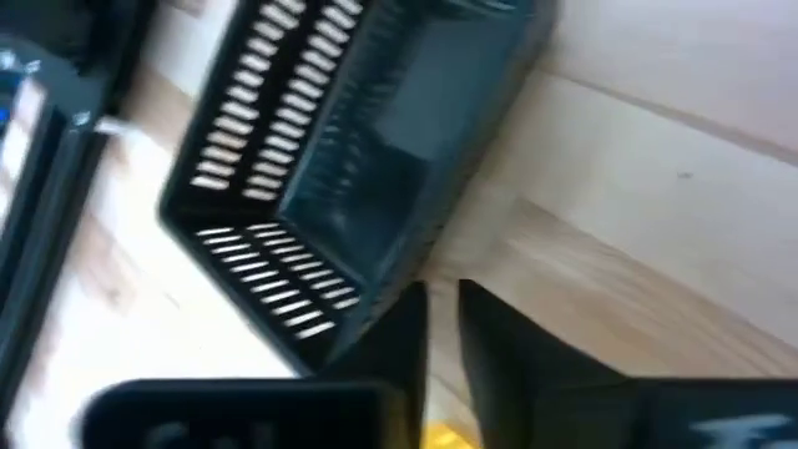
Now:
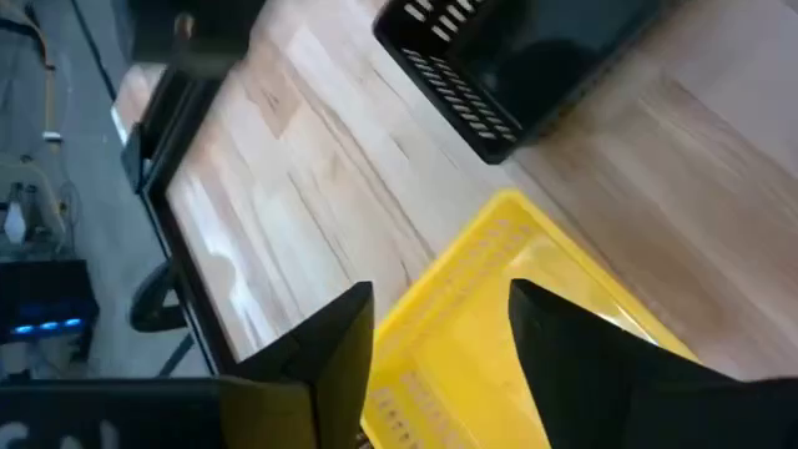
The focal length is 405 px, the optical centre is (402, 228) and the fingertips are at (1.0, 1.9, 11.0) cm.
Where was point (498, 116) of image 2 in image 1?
[344, 282]
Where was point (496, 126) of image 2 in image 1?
[337, 303]
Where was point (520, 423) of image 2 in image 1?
out of view
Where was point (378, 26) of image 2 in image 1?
[162, 215]
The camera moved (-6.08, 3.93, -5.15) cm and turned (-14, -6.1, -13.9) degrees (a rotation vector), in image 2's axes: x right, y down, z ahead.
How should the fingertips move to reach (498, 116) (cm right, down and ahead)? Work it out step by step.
Match in image 1: (344, 282)
Lens distortion: small
Corrected for the turn = (344, 282) rotated by (14, 6.1, 13.9) degrees = (388, 173)
Shift in x = 388 - 498 = -110 px
Pixels from centre = 388 - 402 = -14 px
Depth = (focal length * move right - pixels from centre * move ahead) / shift = (405 * (-6.08) - (-14) * (-5.15)) / (-110) = (-2462.4 - 72.1) / (-110) = -2534.5 / (-110) = 23.0 cm
Right of the camera = (x - centre x) * depth / focal length = (498 - 402) * 23.0 / 405 = 5.5 cm
Down from the camera = (y - centre y) * depth / focal length = (116 - 228) * 23.0 / 405 = -6.4 cm
From the fingertips = (right, down, depth) - fingertips = (5.5, -6.4, 23.0) - (1.0, 1.9, 11.0) = (4.5, -8.3, 12.0) cm
If I closed now, would that point be between the fingertips? no
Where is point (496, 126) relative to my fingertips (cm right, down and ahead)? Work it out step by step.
Match in image 1: (337, 303)
Lens distortion: small
Corrected for the turn = (337, 303) rotated by (14, 6.1, 13.9) degrees = (377, 192)
Shift in x = 377 - 496 = -119 px
Pixels from centre = 377 - 402 = -25 px
Depth = (focal length * move right - pixels from centre * move ahead) / shift = (405 * (-6.08) - (-25) * (-5.15)) / (-119) = (-2462.4 - 128.75) / (-119) = -2591.15 / (-119) = 21.8 cm
Right of the camera = (x - centre x) * depth / focal length = (496 - 402) * 21.8 / 405 = 5.1 cm
Down from the camera = (y - centre y) * depth / focal length = (126 - 228) * 21.8 / 405 = -5.5 cm
From the fingertips = (right, down, depth) - fingertips = (5.1, -5.5, 21.8) - (1.0, 1.9, 11.0) = (4.1, -7.4, 10.8) cm
If I closed now, would that point be between the fingertips? no
